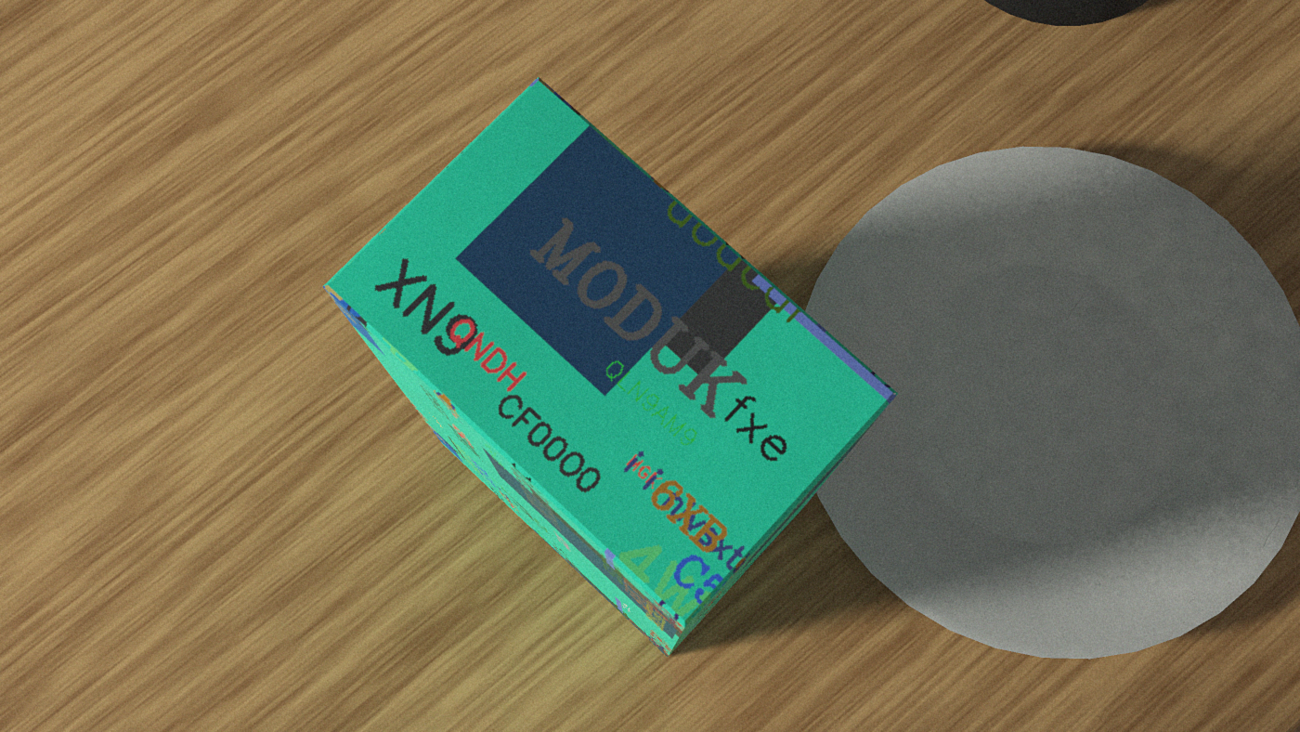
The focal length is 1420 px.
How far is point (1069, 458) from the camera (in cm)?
42.8
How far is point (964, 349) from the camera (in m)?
0.435
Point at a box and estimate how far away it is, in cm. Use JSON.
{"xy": [606, 362], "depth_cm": 26.5}
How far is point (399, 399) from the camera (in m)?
0.435
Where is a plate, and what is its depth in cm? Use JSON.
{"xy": [1063, 402], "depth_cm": 43.2}
